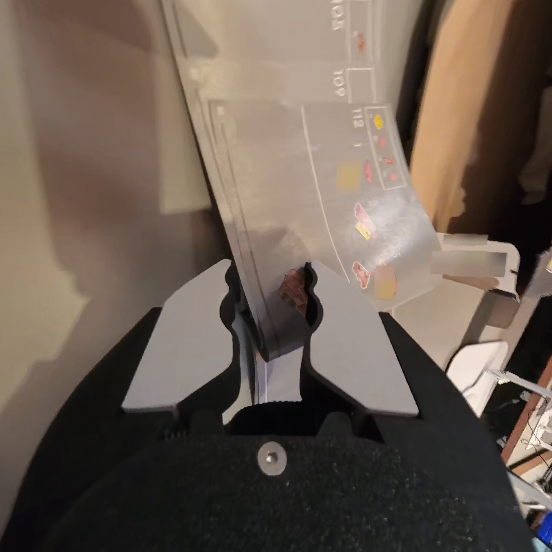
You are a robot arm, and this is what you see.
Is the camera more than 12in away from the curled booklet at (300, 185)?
no
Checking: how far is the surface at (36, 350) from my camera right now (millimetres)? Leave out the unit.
127
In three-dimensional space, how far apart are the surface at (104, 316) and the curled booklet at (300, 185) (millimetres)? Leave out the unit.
132
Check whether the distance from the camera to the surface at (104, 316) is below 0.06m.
no
